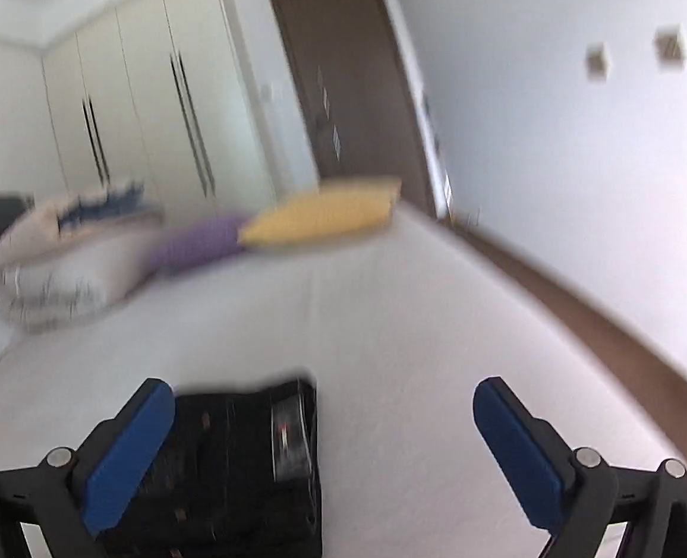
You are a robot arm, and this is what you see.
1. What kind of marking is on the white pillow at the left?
Dark, thin markings
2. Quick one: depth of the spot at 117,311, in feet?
~3.2 feet.
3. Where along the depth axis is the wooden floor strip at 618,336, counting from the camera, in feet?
~4.0 feet.
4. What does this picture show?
A blurry bedroom view from between two gripper fingers, with a folded black item on a white bed, pillows, a pale wardrobe and a brown door.
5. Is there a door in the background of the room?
Yes, there is a door in the background.
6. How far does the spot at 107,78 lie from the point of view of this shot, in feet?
~6.9 feet.
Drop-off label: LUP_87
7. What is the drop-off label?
The drop-off label is LUP_87.
